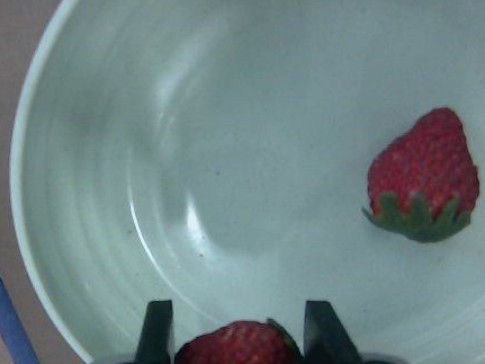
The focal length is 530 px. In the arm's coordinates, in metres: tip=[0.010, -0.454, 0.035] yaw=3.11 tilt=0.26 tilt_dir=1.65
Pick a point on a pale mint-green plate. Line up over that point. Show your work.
Pale mint-green plate: at (221, 81)
Going straight down, the gripper lands at: (241, 330)
Error right in the picture ≈ -0.004 m
Error up in the picture ≈ 0.070 m
Picture right, in the arm's axes = (cos(yaw), sin(yaw)) = (cos(3.11), sin(3.11)) = (-1.000, 0.032)
Picture up, in the arm's axes = (-sin(yaw), cos(yaw)) = (-0.032, -1.000)
Move = error right * picture right + error up * picture up = -0.004 * (-1.000, 0.032) + 0.070 * (-0.032, -1.000) = (0.002, -0.070) m
Goal = tip + move = (0.010, -0.454) + (0.002, -0.070) = (0.012, -0.524) m
Length of the move = sqrt(0.002^2 + (-0.070)^2) = 0.070 m
Lined up already (within 0.02 m)? 0.070 >= 0.02, so no
